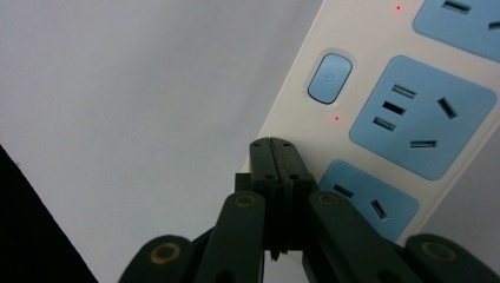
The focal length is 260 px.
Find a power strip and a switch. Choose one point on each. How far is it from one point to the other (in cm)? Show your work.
Power strip: at (386, 110), depth ≈ 9.2 cm
Switch: at (334, 70), depth ≈ 9.7 cm
Offset across the image ≈ 2.4 cm
Depth offset = 9.7 − 9.2 = 0.5 cm
Straight-line distance = √(offset across the image² + depth offset²) = √(2.4² + 0.5²) = 2.5 cm
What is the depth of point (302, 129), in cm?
10.3
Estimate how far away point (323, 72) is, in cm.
9.8
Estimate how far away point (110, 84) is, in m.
0.17
